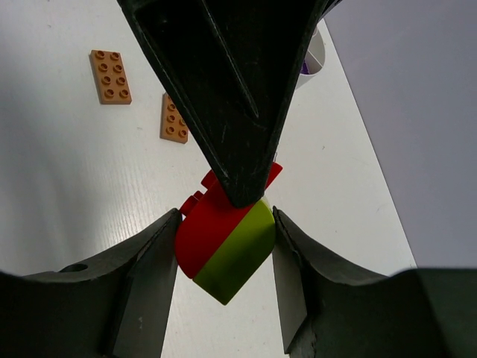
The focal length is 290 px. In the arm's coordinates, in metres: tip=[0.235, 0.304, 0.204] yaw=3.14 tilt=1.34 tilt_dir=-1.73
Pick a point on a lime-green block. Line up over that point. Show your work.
Lime-green block: at (249, 244)
Going straight down, the gripper lands at: (226, 215)
Gap right in the picture ≈ 0.000 m
Gap up in the picture ≈ -0.018 m
Picture right, in the arm's axes = (cos(yaw), sin(yaw)) = (cos(3.14), sin(3.14)) = (-1.000, 0.002)
Picture up, in the arm's axes = (-sin(yaw), cos(yaw)) = (-0.002, -1.000)
Move = gap right × picture right + gap up × picture up = 0.000 × (-1.000, 0.002) + (-0.018) × (-0.002, -1.000) = (0.000, 0.018) m
Target = tip + move = (0.235, 0.304) + (0.000, 0.018) = (0.235, 0.322) m
Length of the move = √(0.000² + 0.018²) = 0.018 m
Lined up before the move (within 0.02 m)? 0.018 < 0.02, so yes
